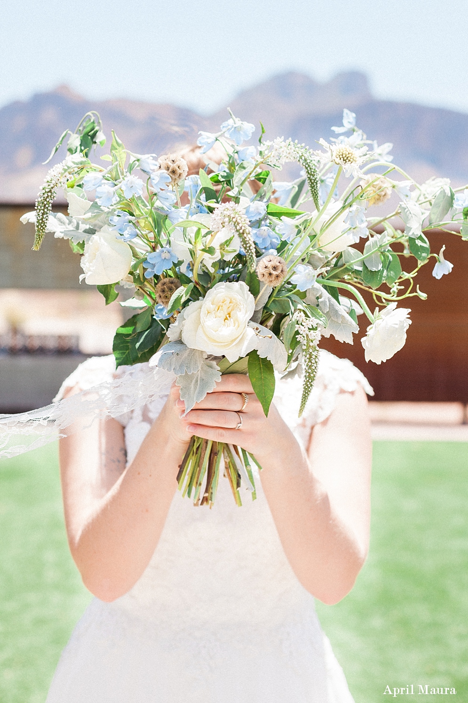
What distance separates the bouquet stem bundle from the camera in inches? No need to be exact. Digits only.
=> 42
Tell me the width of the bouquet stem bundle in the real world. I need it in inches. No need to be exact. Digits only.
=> 3
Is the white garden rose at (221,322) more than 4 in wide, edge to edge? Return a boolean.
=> False
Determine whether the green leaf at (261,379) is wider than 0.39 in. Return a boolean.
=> True
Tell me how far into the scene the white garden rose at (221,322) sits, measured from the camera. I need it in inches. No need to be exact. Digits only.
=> 33
